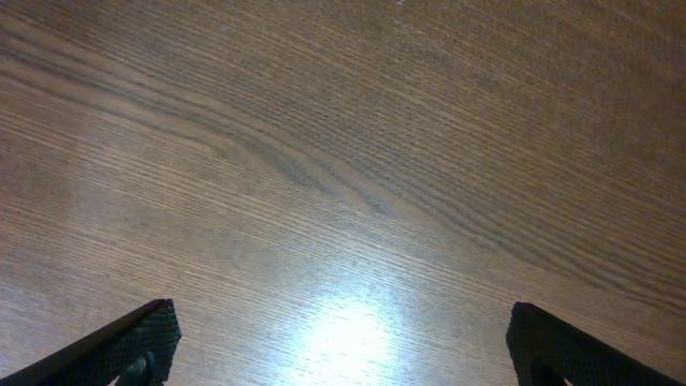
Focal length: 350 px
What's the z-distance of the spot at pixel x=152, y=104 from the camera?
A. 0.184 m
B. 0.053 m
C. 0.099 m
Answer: A
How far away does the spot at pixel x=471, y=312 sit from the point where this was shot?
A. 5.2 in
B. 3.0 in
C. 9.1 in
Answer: C
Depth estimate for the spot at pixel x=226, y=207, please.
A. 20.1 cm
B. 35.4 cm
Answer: A
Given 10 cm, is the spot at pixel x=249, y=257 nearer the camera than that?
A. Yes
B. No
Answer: B
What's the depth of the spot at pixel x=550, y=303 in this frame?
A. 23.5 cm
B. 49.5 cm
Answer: A
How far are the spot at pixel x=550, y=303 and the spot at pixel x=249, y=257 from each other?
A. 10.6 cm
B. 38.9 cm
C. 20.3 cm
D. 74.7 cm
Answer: C
